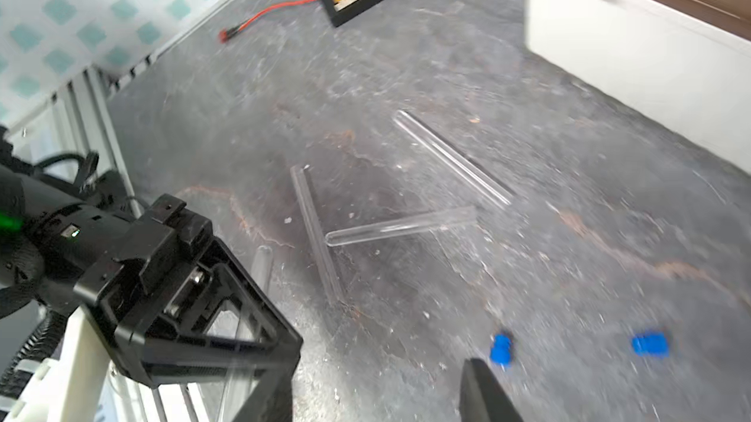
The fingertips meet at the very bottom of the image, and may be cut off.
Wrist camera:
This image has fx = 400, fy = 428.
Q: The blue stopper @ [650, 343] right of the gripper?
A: yes
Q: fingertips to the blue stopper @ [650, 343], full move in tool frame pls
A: 8.3 inches right; 6.1 inches down; 6.1 inches forward
